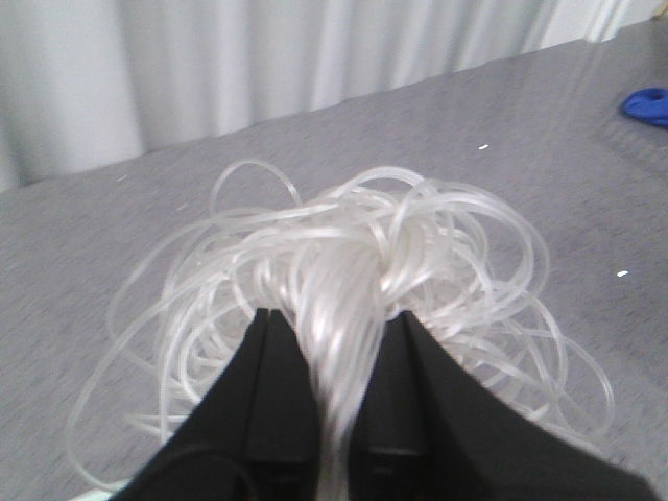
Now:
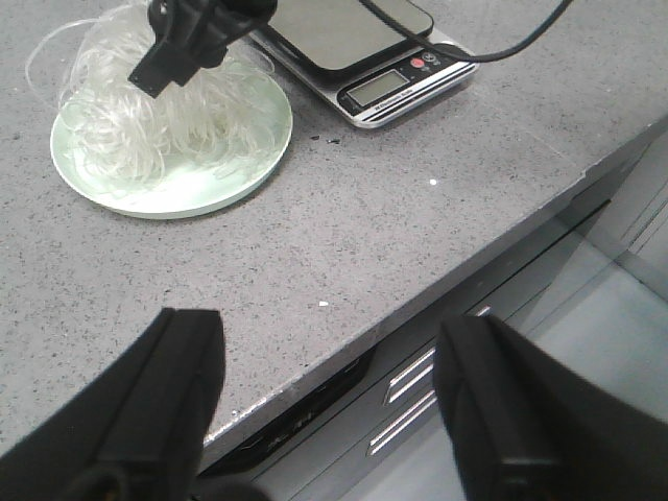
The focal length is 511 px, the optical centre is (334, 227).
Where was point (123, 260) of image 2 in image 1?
out of view
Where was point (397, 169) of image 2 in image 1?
out of view
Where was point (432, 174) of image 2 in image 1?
out of view
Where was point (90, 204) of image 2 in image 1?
out of view
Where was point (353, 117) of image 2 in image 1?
out of view
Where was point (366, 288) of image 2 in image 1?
out of view
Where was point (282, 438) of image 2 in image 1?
out of view
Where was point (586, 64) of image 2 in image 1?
out of view
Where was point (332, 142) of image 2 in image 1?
out of view
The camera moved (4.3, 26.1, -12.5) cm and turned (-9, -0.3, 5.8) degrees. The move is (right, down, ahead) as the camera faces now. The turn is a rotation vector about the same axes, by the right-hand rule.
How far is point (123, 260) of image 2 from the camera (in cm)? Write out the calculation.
In image 1: out of view, so can't triangulate
Depth by eye ≈ 34.7 cm
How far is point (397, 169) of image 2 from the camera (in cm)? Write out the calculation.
In image 1: out of view, so can't triangulate
Depth by eye ≈ 40.7 cm
